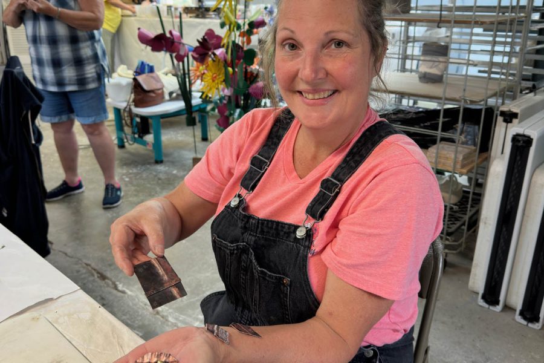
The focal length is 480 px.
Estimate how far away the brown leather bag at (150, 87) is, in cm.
408.2
